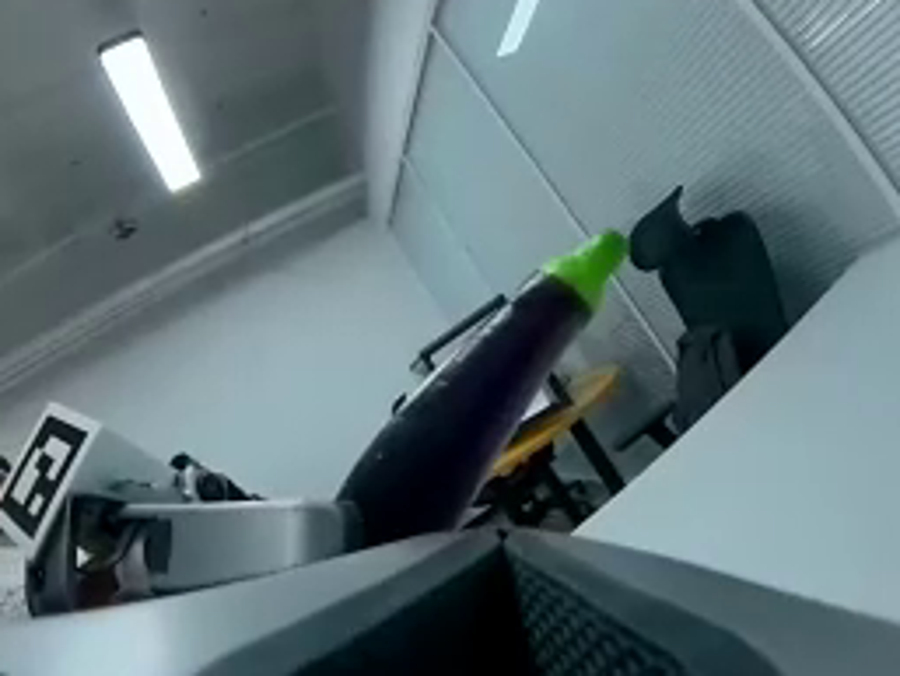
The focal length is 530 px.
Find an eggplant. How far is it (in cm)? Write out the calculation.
Position in the image: (471, 397)
Endpoints: (446, 365), (522, 415)
Span in pixels = sqrt((522 - 446)^2 + (415 - 365)^2) = 91 px
Actual span ≈ 3.0 cm
Distance from the camera = focal length * actual span / span in pixels = 530 * 3.0 / 91 = 17.5 cm
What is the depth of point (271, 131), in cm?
419.4
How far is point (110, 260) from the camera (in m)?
3.896
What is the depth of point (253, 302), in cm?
412.9
